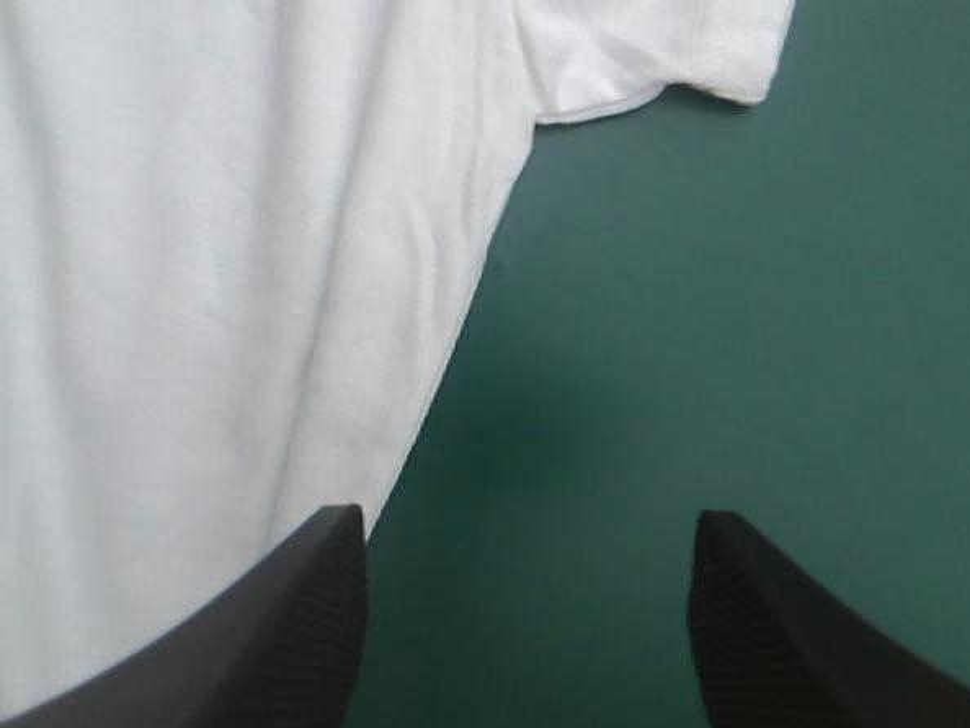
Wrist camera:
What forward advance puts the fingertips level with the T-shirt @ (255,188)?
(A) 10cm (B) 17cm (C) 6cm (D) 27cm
A

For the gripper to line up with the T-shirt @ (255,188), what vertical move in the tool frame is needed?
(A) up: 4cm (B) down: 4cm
A

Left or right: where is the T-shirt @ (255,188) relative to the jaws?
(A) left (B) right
A

